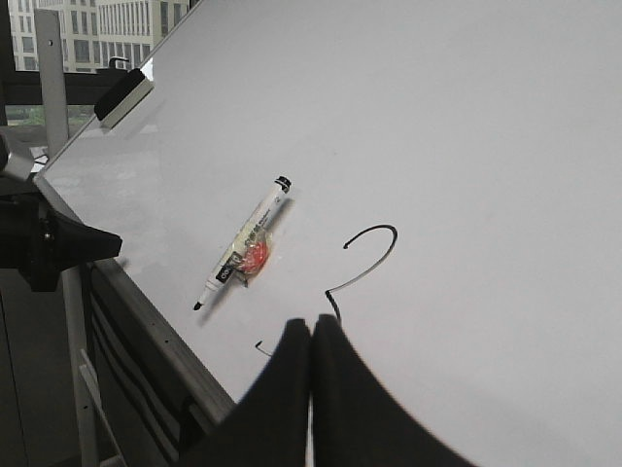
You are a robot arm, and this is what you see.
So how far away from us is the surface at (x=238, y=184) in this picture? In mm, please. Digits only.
511
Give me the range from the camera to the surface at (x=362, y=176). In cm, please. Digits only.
40.7
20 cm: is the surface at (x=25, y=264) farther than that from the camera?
yes
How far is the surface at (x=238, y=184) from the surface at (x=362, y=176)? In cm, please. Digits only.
16.1
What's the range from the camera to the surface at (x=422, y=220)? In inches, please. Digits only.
13.5
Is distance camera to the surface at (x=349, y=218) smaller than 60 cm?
yes
